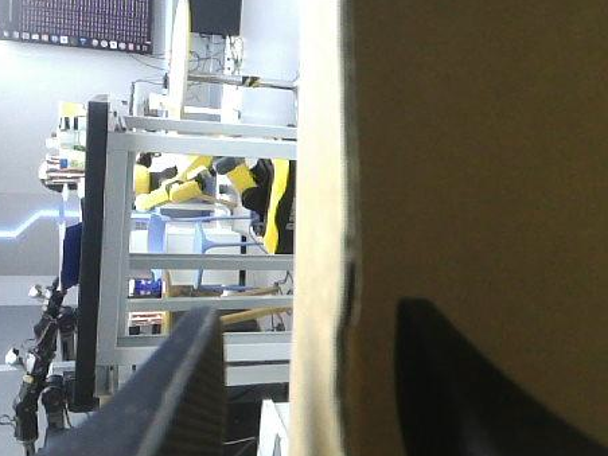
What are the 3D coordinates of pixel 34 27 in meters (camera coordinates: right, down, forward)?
(-2.389, -1.780, 5.815)

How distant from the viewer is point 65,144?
2620mm

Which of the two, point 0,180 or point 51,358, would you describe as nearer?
point 51,358

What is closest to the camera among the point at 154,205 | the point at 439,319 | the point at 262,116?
the point at 439,319

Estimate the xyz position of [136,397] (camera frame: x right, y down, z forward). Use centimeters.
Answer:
(-2.1, 2.2, 8.7)

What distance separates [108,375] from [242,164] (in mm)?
1971

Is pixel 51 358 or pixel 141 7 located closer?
pixel 51 358

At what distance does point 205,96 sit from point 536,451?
609.1 cm

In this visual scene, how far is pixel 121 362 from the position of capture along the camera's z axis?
1.79 meters

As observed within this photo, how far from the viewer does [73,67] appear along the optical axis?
5.99 m

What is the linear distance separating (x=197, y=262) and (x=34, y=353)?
779 mm

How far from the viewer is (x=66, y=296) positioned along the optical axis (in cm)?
241.7

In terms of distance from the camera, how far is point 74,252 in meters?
2.06

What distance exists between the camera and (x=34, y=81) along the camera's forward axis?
595.0 cm

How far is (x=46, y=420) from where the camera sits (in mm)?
1985

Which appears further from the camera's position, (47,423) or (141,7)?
(141,7)

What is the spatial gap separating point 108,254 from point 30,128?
16.007 ft

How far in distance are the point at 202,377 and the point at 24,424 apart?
2.05 meters

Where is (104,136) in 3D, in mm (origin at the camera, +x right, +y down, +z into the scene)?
(-488, -224, 1615)

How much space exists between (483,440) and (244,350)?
1866 millimetres

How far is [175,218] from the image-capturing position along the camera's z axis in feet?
15.93

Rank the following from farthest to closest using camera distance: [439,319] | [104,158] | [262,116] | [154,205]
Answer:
[262,116] → [154,205] → [104,158] → [439,319]

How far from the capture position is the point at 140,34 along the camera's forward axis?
6.04 meters
